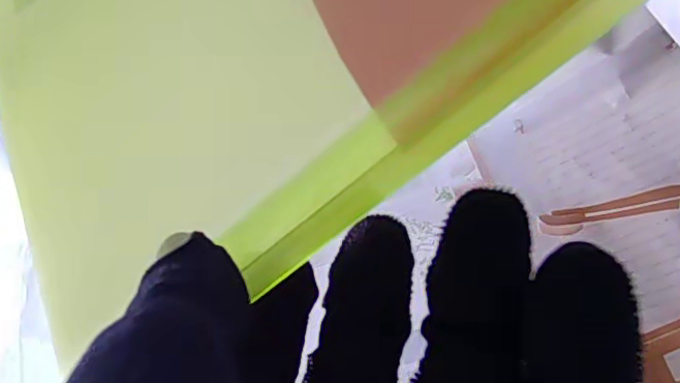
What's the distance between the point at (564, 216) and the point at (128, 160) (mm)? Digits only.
603

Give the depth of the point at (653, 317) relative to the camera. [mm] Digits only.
616

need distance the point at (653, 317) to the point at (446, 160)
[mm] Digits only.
299

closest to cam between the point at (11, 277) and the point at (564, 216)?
point at (564, 216)

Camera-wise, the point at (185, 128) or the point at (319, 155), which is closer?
point at (319, 155)

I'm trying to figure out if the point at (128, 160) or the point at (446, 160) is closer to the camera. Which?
point at (128, 160)

